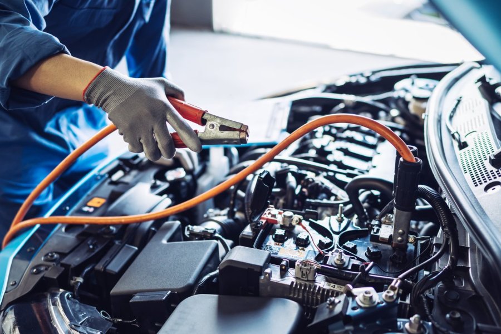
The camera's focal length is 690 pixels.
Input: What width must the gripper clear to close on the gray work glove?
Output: About 11.6 centimetres.
